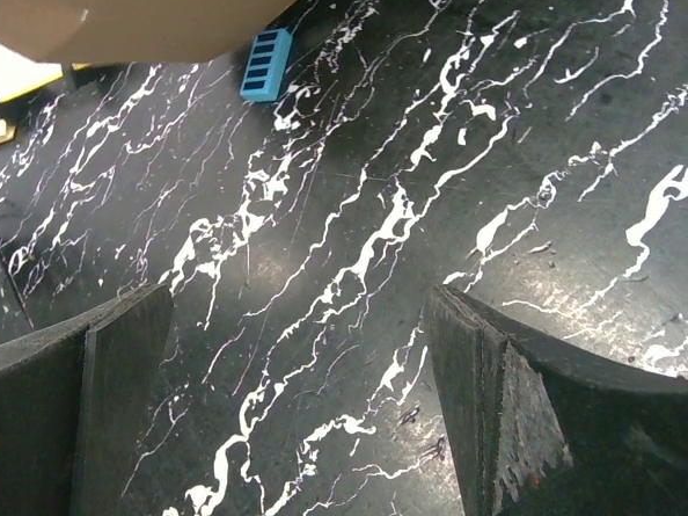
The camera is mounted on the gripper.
As viewed by the camera, the gripper fingers sit, relative to the small blue ribbed block near column 269, row 52, on the right.
As viewed by the camera, the gripper fingers sit, relative to the cardboard near column 159, row 26, on the right.
